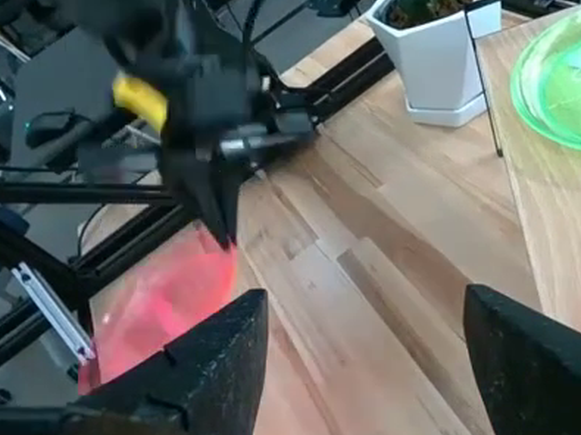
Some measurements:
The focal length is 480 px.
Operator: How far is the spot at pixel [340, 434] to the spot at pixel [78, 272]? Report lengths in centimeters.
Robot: 46.4 cm
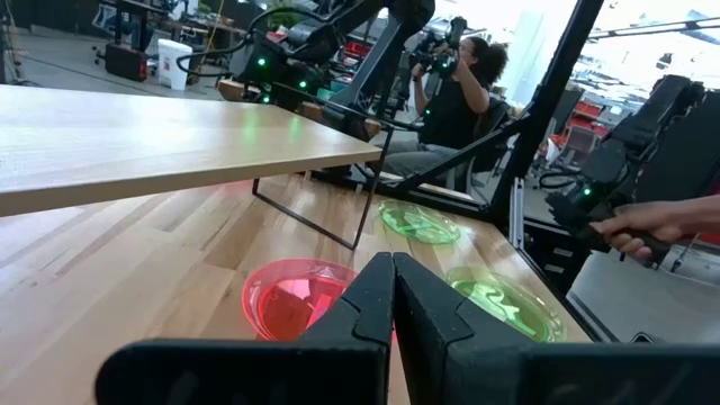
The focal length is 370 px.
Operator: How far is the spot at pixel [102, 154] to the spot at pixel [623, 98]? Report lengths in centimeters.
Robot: 575.0 cm
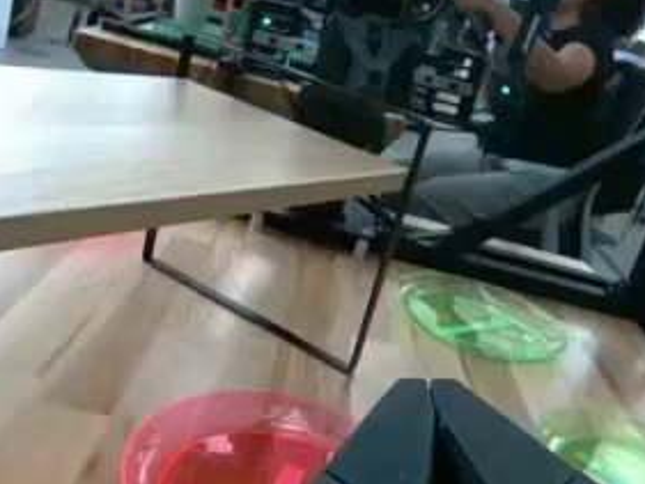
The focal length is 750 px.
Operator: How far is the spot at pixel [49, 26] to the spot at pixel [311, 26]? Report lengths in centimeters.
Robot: 573.0 cm
